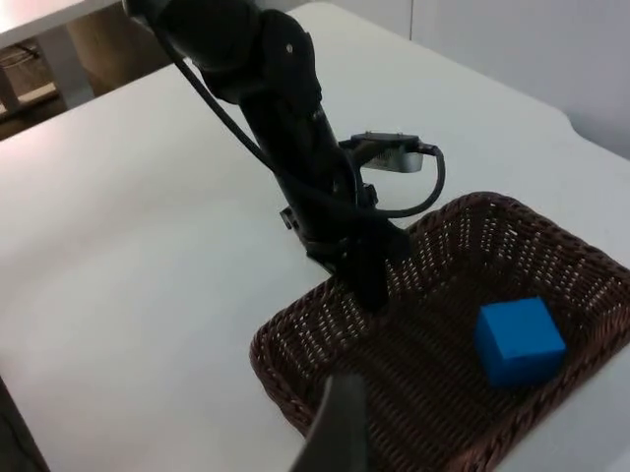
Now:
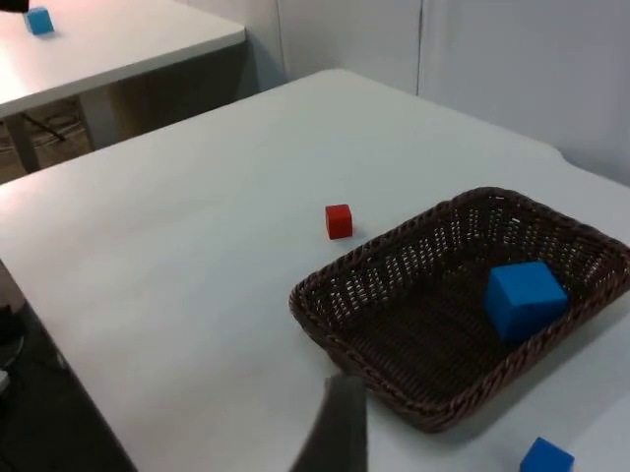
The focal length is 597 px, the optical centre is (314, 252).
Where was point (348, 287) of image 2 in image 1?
[320, 323]
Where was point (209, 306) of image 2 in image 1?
[168, 331]
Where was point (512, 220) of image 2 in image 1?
[508, 232]
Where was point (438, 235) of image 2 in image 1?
[424, 252]
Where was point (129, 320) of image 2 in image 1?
[80, 349]
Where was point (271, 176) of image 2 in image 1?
[242, 154]
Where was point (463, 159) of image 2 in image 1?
[459, 132]
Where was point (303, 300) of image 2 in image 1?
[265, 351]
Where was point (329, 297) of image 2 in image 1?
[297, 337]
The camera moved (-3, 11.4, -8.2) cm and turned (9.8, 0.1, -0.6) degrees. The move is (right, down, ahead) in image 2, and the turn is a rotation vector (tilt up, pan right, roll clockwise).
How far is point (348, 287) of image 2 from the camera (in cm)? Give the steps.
In image 1: (320, 323)
Lens distortion: small
With the camera's turn undone = (320, 323) rotated by (-9.8, -0.1, 0.6) degrees = (318, 430)
Parallax in y = 430 − 287 = 143 px
Pixels from centre = 430 − 252 = 178 px
Depth = (focal length × move down − pixels from centre × move ahead) / parallax = (597 × 11.4 − 178 × (-8.2)) / 143 = (6805.8 − (-1459.6)) / 143 = 8265.4 / 143 = 57.8 cm
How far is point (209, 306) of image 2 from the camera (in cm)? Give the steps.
In image 1: (168, 331)
Lens distortion: small
With the camera's turn undone = (168, 331) rotated by (-9.8, -0.1, 0.6) degrees = (160, 437)
Parallax in y = 437 − 306 = 131 px
Pixels from centre = 437 − 252 = 185 px
Depth = (focal length × move down − pixels from centre × move ahead) / parallax = (597 × 11.4 − 185 × (-8.2)) / 131 = (6805.8 − (-1517)) / 131 = 8322.8 / 131 = 63.5 cm
